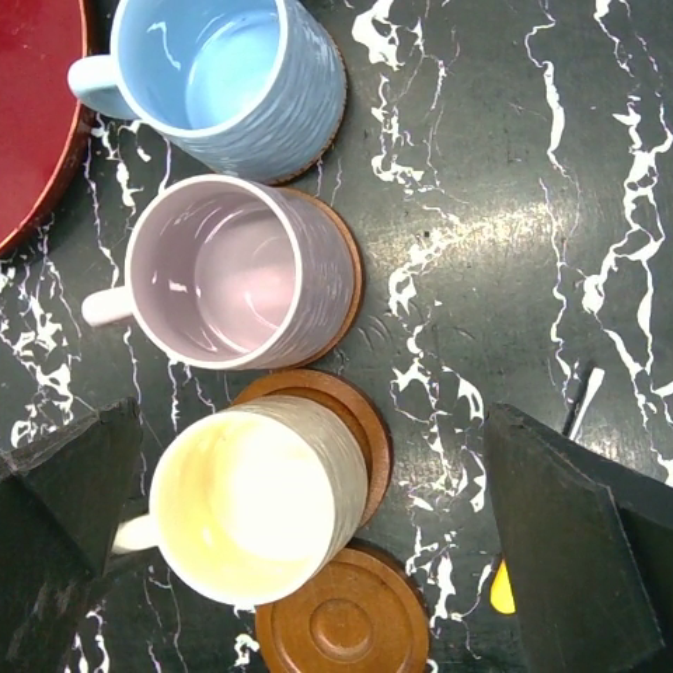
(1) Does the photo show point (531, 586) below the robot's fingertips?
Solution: Yes.
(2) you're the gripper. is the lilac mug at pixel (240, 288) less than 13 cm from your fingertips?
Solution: No.
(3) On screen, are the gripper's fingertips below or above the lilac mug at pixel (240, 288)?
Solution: Below.
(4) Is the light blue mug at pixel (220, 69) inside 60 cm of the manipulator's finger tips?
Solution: Yes.
